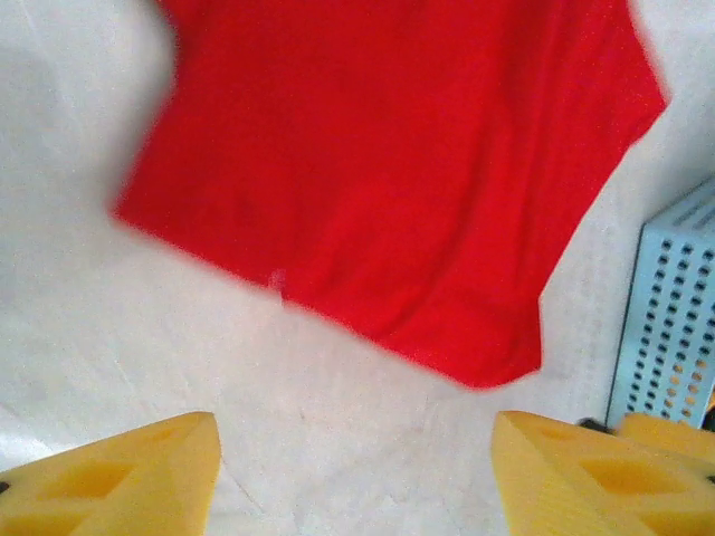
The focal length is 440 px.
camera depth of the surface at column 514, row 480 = 0.083 metres.
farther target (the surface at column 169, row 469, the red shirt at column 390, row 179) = The red shirt at column 390, row 179.
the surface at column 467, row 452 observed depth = 0.321 metres.
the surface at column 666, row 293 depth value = 0.397 metres.
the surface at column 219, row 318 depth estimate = 0.167 metres.
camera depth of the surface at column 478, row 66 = 0.204 metres.
